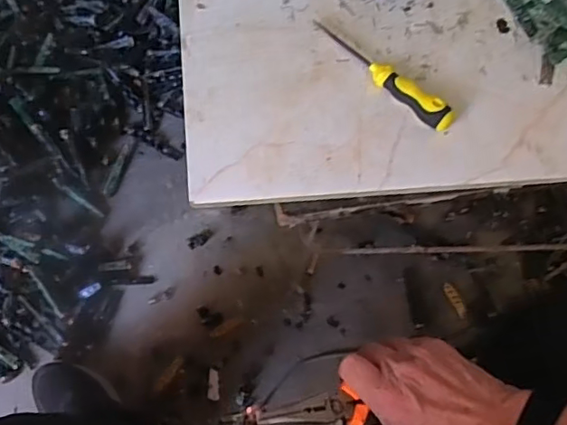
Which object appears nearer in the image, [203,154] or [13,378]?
[203,154]

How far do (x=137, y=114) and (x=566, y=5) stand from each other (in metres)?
0.665

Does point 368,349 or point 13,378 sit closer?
point 368,349

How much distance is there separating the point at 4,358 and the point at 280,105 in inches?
22.92

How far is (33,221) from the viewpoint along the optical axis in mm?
867

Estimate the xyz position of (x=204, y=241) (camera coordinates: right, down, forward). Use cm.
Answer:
(-13.0, 4.9, 90.7)

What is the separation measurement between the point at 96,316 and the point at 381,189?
0.540 m

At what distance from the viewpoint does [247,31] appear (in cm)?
53.7

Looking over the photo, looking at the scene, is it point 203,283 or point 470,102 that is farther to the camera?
point 203,283

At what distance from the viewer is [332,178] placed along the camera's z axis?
0.479 metres

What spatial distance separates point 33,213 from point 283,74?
0.544 m

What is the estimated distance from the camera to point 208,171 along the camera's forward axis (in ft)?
1.531

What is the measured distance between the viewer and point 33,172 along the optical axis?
87.0 centimetres

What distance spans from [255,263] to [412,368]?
524 millimetres

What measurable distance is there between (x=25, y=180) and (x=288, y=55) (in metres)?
0.542

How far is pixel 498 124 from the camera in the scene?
0.515 metres

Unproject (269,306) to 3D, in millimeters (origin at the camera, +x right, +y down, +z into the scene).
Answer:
(-24, 150, 877)

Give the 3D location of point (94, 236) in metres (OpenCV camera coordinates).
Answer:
(-0.305, 0.039, 0.875)

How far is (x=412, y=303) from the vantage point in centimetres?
89.8

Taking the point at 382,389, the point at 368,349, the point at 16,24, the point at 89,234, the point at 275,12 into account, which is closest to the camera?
the point at 382,389

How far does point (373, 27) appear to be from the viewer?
1.800 ft

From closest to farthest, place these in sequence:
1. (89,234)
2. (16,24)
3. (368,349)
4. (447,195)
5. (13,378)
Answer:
(368,349), (447,195), (13,378), (89,234), (16,24)

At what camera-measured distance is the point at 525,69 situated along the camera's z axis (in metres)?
0.541
